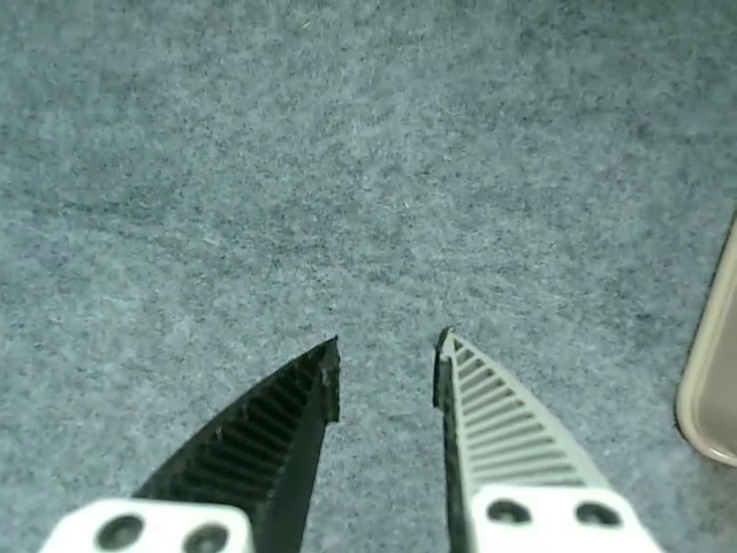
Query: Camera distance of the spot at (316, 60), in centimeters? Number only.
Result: 18.1
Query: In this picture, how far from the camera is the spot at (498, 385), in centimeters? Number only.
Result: 10.6
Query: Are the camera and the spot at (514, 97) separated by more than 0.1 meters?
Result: yes
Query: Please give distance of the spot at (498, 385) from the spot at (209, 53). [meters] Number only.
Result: 0.149
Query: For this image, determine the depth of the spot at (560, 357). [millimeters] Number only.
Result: 179
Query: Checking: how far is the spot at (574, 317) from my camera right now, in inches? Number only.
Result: 7.1
